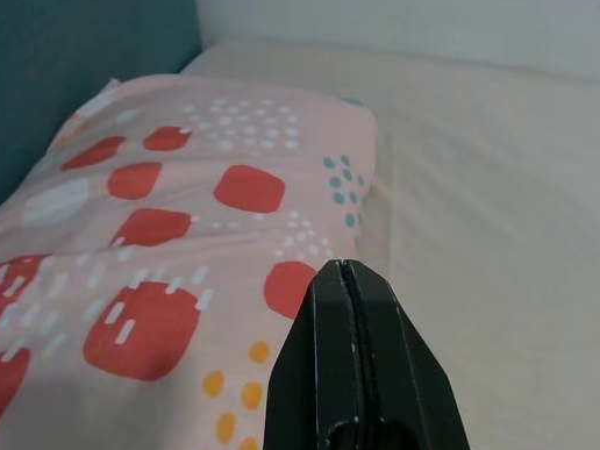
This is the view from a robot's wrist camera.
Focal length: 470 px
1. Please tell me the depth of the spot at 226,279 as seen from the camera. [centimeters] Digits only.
33.4
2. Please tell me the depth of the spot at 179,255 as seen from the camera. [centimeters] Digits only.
34.0
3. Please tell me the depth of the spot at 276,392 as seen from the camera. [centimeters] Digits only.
7.4
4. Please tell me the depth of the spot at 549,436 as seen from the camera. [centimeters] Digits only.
37.2
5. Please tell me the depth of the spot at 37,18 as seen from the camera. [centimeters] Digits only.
46.9
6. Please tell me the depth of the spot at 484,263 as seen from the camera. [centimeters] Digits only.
50.2
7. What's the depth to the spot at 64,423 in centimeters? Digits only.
25.8
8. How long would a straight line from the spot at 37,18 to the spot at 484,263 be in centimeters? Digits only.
52.2
